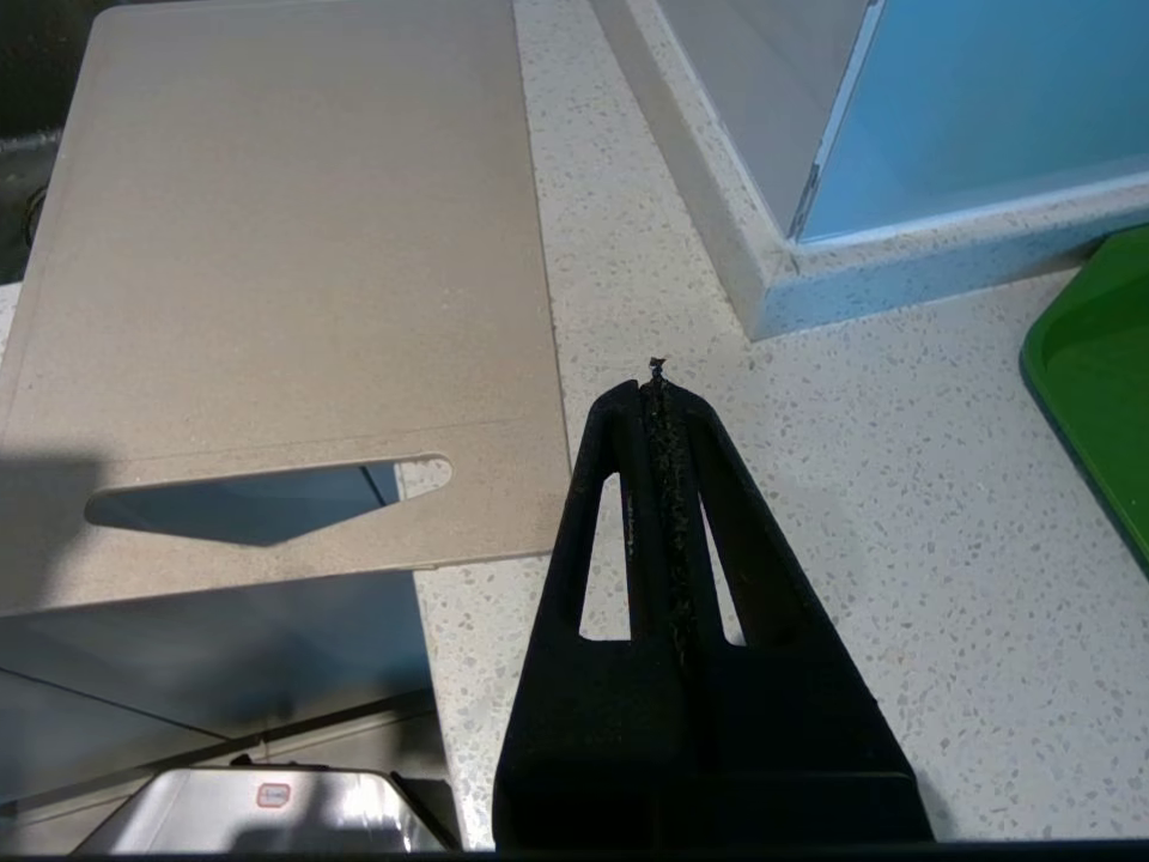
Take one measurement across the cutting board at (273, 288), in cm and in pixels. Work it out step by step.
Real size ~ 25.0 cm
Opposite edges: (14, 318), (544, 258)
Size in pixels = sqrt((544 - 14)**2 + (318 - 258)**2) = 533 px
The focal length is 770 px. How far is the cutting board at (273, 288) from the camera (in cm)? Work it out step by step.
Distance from the camera = focal length * real size / size in pixels = 770 * 25.0 / 533 = 36.1 cm
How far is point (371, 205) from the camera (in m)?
0.381
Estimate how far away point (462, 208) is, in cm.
37.9
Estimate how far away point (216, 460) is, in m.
0.320
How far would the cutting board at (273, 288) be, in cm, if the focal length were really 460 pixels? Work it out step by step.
Distance from the camera = focal length * real size / size in pixels = 460 * 25.0 / 533 = 21.6 cm
